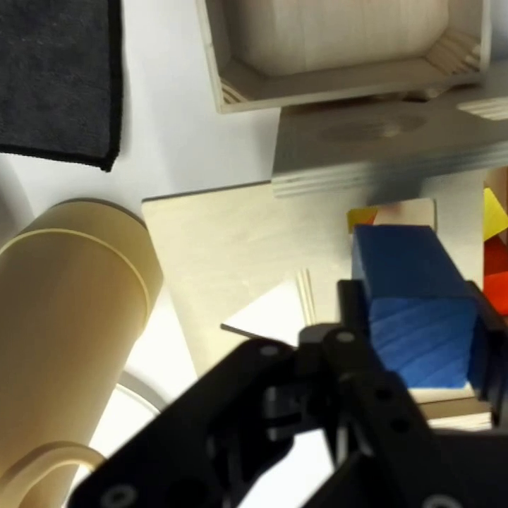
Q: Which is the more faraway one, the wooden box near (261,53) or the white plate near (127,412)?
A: The white plate
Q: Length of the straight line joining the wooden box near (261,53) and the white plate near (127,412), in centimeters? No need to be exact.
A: 30 cm
